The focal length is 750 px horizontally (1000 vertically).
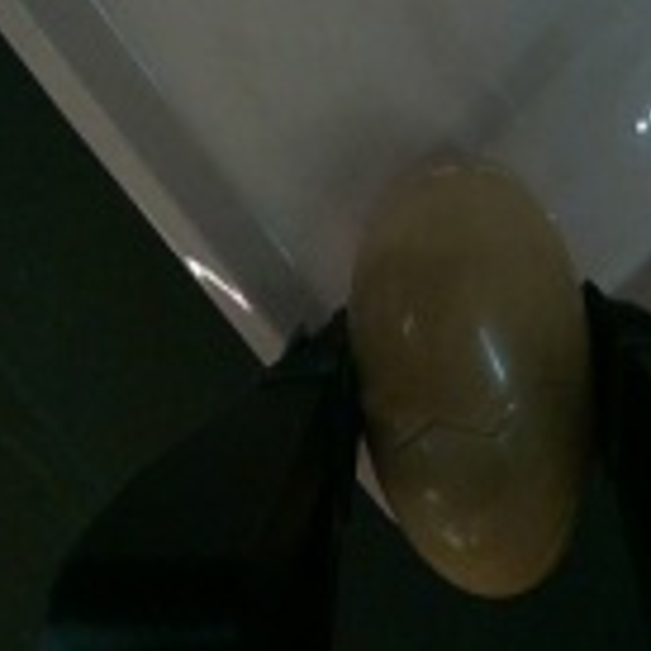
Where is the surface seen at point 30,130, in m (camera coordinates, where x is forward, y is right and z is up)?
(0.171, -0.064, 0.032)

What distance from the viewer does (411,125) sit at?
15.4 centimetres

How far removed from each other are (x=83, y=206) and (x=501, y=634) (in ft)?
0.427

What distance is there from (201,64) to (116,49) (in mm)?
18

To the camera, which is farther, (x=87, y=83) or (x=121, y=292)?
(x=121, y=292)

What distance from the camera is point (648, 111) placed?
0.476 feet

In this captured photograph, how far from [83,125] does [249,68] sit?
3.5 centimetres

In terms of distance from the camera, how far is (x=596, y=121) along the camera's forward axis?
14.7cm

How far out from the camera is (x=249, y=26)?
153 millimetres

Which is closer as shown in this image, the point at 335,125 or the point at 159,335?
the point at 335,125

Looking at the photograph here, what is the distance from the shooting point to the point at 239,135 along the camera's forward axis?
0.526 feet

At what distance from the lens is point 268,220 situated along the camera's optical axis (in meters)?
0.166

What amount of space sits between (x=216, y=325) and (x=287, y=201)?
1.21 inches

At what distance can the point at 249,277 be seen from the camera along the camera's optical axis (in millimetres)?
166

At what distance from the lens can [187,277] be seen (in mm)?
177

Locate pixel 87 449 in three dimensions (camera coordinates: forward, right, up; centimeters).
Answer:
(19.6, -5.8, -2.2)
